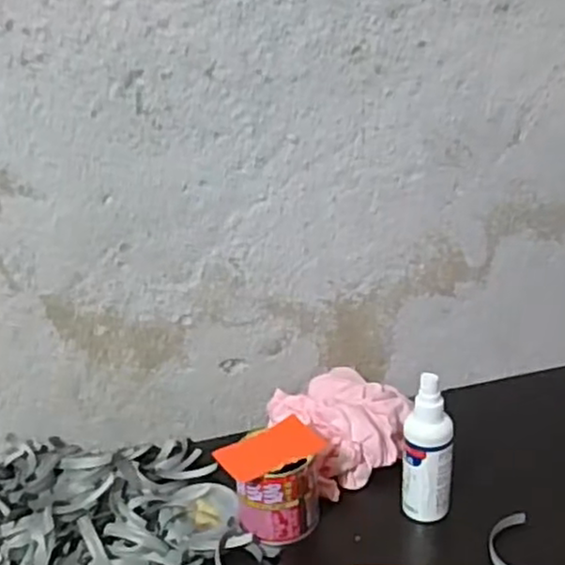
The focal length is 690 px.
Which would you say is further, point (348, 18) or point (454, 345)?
point (454, 345)

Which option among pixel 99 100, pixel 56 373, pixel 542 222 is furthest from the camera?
pixel 542 222

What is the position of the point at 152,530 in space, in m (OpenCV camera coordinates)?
(-0.103, 0.198, 0.548)

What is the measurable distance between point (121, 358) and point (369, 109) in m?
0.313

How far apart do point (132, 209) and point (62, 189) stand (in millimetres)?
56

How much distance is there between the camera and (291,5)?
1.865 ft

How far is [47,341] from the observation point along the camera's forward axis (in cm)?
61.8

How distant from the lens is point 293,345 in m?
0.675

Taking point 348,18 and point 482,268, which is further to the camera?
point 482,268

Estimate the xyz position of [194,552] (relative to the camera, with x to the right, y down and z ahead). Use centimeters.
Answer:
(-6.6, 20.6, 52.1)

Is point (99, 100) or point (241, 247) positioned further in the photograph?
point (241, 247)

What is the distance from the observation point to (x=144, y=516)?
1.837 ft

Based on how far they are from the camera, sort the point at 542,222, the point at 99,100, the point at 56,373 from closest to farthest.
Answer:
the point at 99,100
the point at 56,373
the point at 542,222

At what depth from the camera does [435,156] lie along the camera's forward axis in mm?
641

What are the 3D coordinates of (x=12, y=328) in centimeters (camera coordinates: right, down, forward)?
(-22.6, 4.1, 60.7)

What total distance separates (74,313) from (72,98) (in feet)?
0.584

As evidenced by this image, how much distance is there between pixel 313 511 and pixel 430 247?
0.921ft

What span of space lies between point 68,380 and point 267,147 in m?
0.272

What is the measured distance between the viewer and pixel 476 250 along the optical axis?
0.689 m

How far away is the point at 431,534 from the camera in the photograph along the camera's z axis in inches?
22.27

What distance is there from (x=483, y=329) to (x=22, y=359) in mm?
453

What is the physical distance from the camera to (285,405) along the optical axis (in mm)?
627

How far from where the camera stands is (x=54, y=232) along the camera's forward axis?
586 mm
